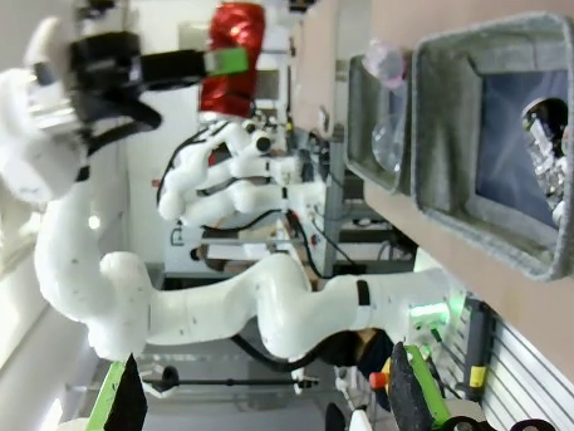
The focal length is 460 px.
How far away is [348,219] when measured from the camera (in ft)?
6.197

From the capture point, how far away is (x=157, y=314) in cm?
80.2

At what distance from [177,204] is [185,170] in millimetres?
154

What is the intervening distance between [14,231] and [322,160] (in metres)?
2.020

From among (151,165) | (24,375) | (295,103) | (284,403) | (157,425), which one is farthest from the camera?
(151,165)

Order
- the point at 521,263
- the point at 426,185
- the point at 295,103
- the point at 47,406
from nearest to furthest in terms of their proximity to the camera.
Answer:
the point at 521,263 → the point at 426,185 → the point at 295,103 → the point at 47,406

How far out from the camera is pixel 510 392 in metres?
0.668

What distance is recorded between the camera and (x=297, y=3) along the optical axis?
505.1 cm

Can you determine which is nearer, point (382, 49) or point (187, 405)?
point (382, 49)

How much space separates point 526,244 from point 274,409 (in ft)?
12.250

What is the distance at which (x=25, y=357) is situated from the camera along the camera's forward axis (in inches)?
105.18

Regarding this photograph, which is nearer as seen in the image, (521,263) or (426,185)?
(521,263)

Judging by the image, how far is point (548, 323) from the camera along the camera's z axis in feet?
1.377

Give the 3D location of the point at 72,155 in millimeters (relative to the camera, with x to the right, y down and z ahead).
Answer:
(-253, -74, 506)

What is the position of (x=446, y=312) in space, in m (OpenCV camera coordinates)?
(0.325, 0.190, 0.885)

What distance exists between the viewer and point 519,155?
474 millimetres

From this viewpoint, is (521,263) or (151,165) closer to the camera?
(521,263)

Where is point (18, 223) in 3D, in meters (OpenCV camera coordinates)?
(-1.739, 0.032, 2.657)

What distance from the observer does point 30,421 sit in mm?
2637

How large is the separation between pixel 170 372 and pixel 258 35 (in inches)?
73.60

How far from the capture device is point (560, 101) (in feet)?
1.207

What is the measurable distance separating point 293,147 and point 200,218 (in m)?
0.855

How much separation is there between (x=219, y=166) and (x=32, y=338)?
2.008 meters
